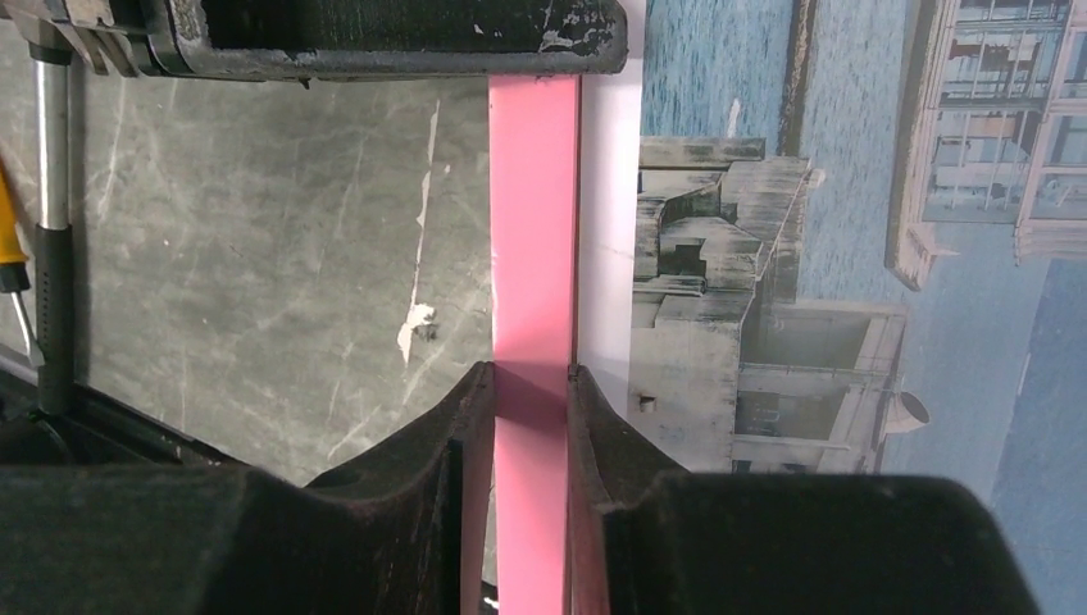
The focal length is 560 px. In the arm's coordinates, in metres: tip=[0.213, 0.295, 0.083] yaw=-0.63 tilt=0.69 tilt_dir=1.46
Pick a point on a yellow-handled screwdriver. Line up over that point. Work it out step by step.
Yellow-handled screwdriver: at (13, 256)
Spot straight below the gripper: (532, 374)
Error right in the picture ≈ -0.347 m
Error up in the picture ≈ -0.002 m
Picture right, in the arm's axes = (cos(yaw), sin(yaw)) = (cos(-0.63), sin(-0.63)) = (0.808, -0.589)
Picture up, in the arm's axes = (-sin(yaw), cos(yaw)) = (0.589, 0.808)
Move = error right * picture right + error up * picture up = -0.347 * (0.808, -0.589) + (-0.002) * (0.589, 0.808) = (-0.282, 0.203) m
Target = tip + move = (0.213, 0.295) + (-0.282, 0.203) = (-0.069, 0.498) m
Distance to move = sqrt((-0.282)^2 + 0.203^2) = 0.347 m
Lined up before moving (within 0.02 m)? 0.347 >= 0.02, so no
